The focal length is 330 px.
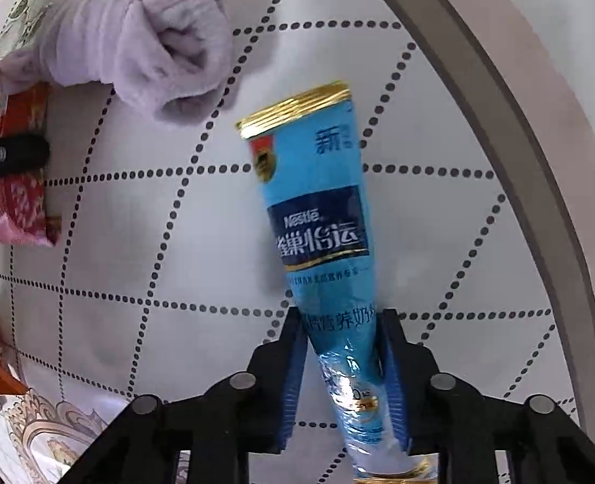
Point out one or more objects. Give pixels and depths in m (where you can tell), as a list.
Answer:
- blue sachet (323,235): 0.097 m
- lilac cloth (141,36)

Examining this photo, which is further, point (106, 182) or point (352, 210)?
point (106, 182)

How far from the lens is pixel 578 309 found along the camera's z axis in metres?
0.100

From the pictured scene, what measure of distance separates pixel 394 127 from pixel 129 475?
0.393ft

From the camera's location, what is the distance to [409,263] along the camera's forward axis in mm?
108

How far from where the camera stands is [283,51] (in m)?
0.101

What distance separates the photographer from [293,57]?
3.98 inches

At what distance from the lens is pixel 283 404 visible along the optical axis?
73 mm

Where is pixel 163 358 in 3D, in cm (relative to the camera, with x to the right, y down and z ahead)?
(-6.1, 5.2, 13.3)

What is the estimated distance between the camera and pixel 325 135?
93 millimetres

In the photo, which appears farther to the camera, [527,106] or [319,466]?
[319,466]

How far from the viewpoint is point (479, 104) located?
94 millimetres

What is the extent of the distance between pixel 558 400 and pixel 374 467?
0.097m

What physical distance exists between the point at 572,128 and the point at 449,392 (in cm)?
10.7

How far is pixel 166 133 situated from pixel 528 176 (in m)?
0.134

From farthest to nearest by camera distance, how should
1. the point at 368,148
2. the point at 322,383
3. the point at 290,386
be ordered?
the point at 322,383 → the point at 368,148 → the point at 290,386

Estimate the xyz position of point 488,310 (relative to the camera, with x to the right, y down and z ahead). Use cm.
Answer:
(7.1, 2.6, 10.7)

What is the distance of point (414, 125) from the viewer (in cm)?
9.9
